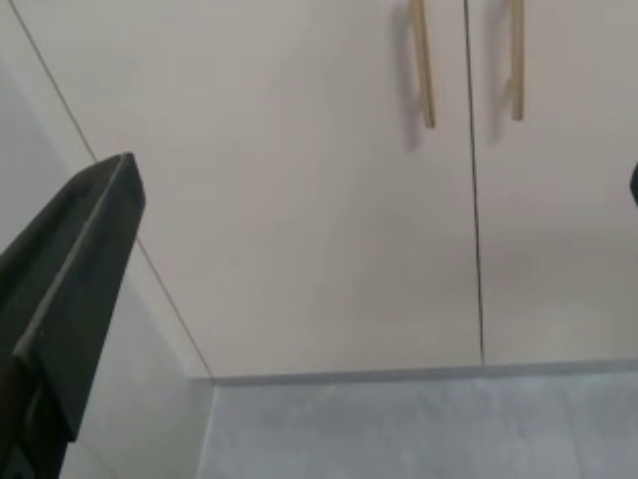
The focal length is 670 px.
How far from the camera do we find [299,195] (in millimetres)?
727

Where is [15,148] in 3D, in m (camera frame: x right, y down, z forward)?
(-0.295, -0.089, 0.639)

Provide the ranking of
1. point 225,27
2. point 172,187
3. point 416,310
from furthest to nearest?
point 416,310 → point 172,187 → point 225,27

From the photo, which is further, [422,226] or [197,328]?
[197,328]

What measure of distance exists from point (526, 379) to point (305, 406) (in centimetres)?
35.1

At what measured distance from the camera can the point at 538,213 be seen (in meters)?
0.72

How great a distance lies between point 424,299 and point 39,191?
470 mm

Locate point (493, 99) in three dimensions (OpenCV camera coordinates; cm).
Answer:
(16.7, -13.4, 61.9)

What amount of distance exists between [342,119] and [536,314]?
0.40 m

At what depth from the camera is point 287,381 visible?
3.613 ft

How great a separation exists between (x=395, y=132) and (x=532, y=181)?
0.529ft

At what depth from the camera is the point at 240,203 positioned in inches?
29.13

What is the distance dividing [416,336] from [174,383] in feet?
1.16

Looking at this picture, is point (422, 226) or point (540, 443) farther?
point (540, 443)

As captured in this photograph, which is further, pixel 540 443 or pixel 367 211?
pixel 540 443

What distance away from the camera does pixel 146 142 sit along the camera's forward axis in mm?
683

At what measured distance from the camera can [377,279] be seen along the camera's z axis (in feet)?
2.70

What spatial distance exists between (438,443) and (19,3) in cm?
79.5

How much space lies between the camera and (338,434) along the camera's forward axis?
1.03 metres

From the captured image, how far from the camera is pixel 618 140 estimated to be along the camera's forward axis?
0.64 m

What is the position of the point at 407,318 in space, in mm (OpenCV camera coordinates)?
(117, 104, 877)

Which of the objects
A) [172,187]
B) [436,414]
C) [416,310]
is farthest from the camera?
[436,414]

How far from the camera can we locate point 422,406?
1.03 meters
